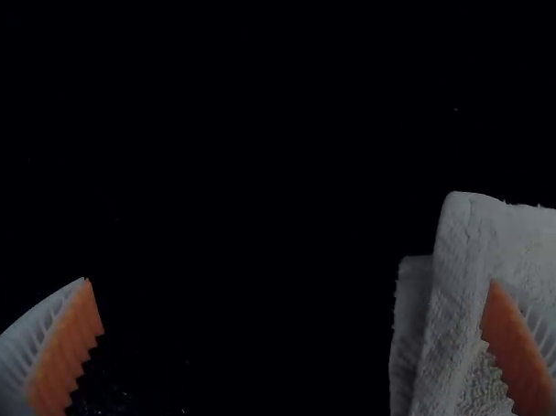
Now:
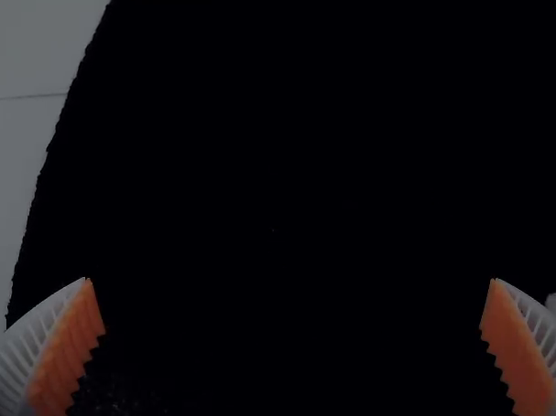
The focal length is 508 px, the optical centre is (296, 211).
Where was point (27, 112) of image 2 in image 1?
out of view
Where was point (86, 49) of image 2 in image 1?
out of view
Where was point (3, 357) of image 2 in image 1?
on the gripper
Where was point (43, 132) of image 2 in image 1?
out of view
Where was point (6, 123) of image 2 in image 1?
out of view
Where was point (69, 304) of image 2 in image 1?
on the gripper
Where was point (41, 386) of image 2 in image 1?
on the gripper
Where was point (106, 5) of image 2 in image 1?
out of view
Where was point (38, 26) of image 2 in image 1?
out of view
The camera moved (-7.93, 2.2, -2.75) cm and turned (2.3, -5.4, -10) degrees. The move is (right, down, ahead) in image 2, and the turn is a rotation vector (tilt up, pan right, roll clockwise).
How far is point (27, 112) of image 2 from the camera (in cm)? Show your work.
Match in image 1: out of view, so can't triangulate
Depth ≈ 26.4 cm
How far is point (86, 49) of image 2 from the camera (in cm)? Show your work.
Match in image 1: out of view, so can't triangulate
Depth ≈ 27.9 cm
